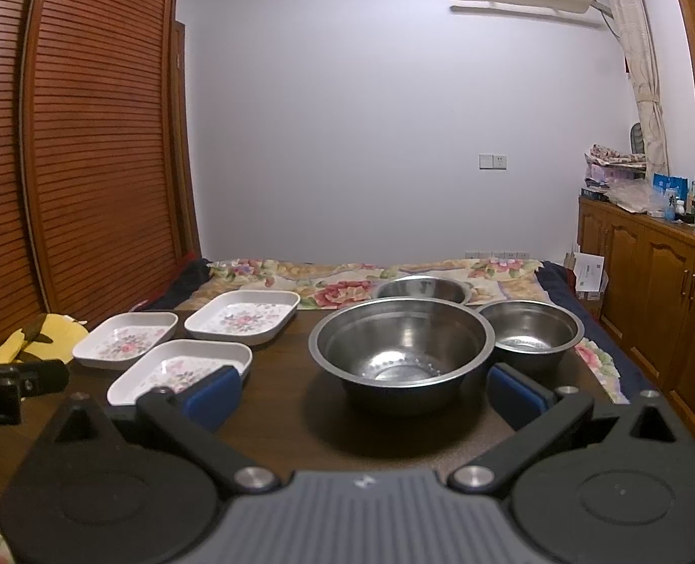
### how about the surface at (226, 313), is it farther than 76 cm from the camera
no

